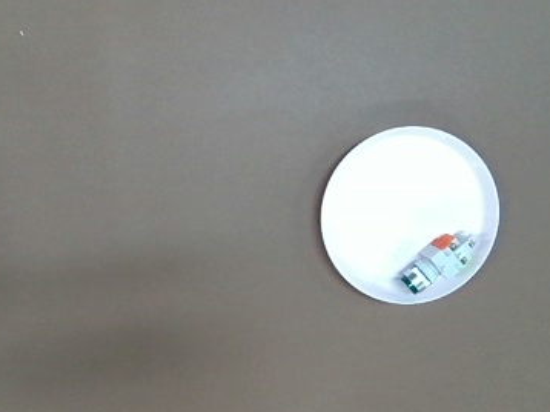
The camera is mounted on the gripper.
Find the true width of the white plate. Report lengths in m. Best guess: 0.183 m.
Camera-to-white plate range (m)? 0.622 m.
